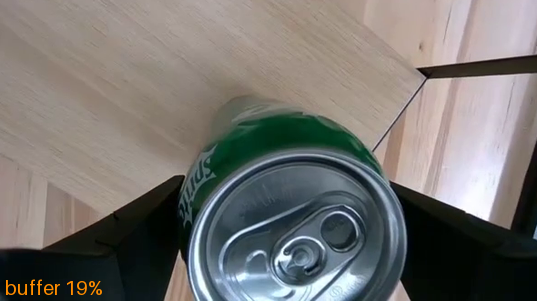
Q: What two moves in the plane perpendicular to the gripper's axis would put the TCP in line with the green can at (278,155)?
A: 0.6 centimeters to the left and 2.9 centimeters up.
